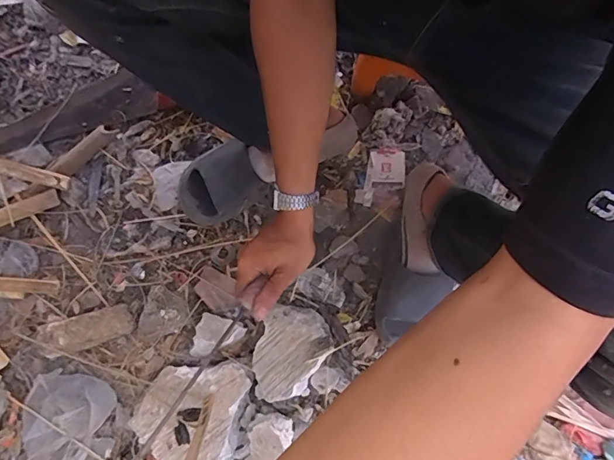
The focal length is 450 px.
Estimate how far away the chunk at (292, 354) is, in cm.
78.3
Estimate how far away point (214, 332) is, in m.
0.80
